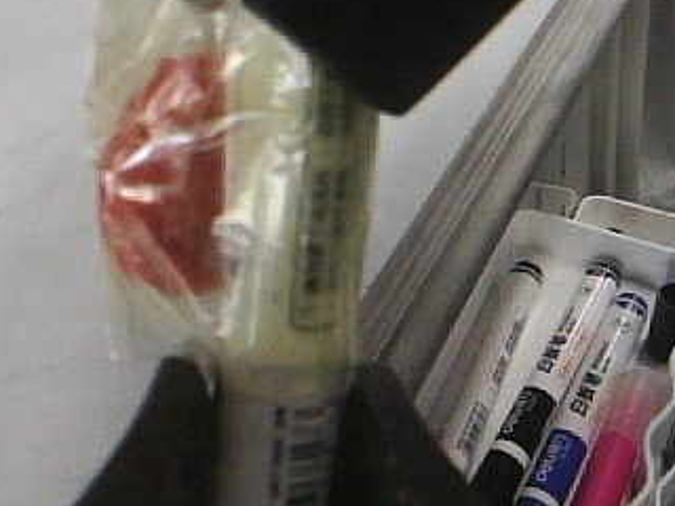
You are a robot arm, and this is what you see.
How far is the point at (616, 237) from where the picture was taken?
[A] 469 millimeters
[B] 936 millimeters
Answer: A
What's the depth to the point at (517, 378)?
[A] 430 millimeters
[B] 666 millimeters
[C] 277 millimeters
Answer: A
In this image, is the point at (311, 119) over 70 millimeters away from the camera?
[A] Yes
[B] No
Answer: A
